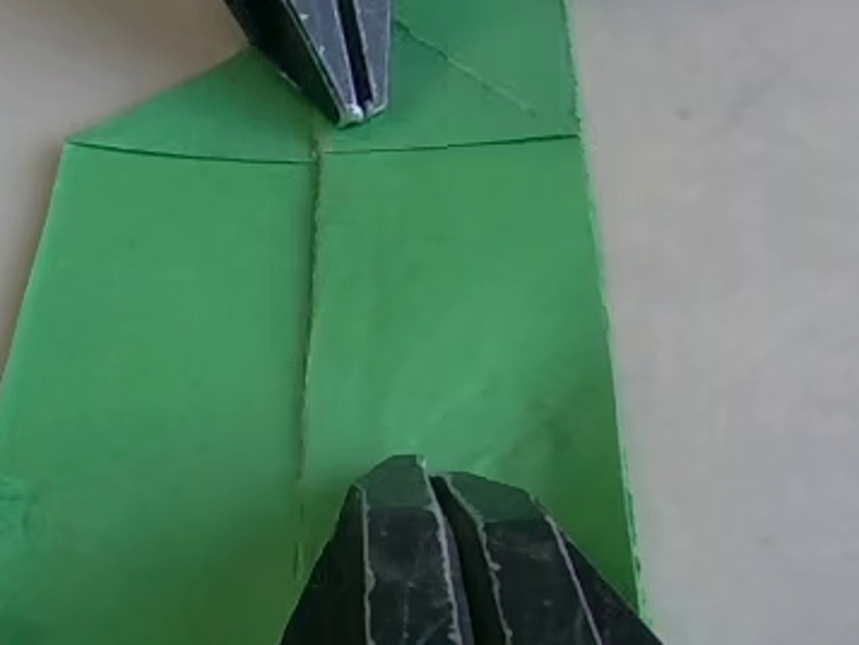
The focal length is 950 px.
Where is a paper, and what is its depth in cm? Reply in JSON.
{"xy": [277, 302], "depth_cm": 12.2}
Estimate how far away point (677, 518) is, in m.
0.10
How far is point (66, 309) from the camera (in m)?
0.12
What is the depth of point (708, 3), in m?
0.14
